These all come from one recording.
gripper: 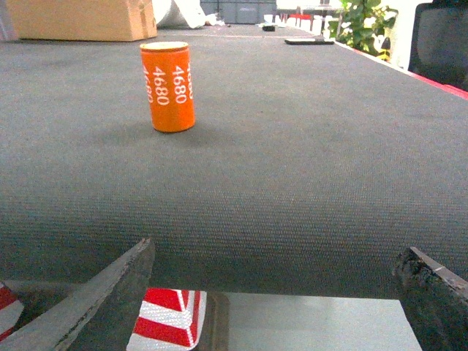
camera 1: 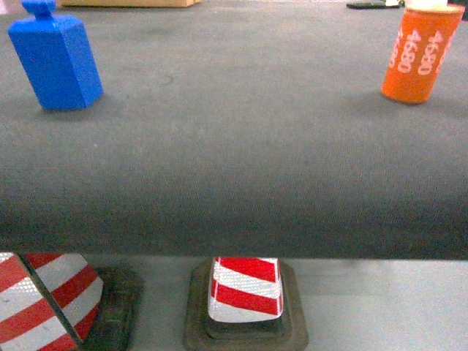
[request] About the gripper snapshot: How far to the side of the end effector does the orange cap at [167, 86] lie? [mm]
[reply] 81 left
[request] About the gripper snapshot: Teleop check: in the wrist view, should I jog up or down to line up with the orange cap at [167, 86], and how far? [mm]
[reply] 8 up
